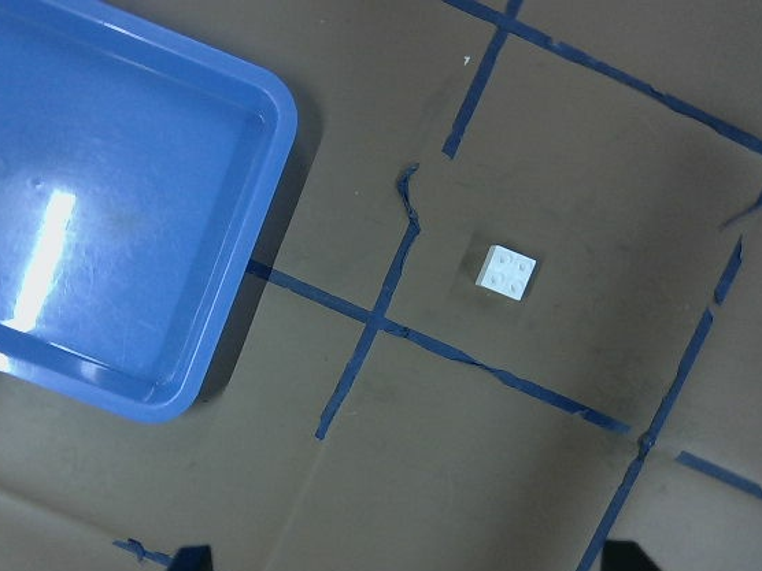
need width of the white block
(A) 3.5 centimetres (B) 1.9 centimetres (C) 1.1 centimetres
(A) 3.5 centimetres
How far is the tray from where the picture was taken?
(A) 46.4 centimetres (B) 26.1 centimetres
(A) 46.4 centimetres
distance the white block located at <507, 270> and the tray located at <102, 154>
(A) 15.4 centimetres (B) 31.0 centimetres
(B) 31.0 centimetres
